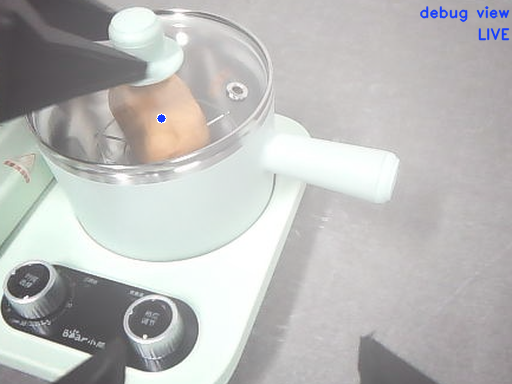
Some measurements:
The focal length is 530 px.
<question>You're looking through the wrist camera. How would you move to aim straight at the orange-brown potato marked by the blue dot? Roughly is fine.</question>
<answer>Left 5 cm, up 2 cm.</answer>
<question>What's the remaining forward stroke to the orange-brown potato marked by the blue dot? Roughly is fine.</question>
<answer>23 cm.</answer>
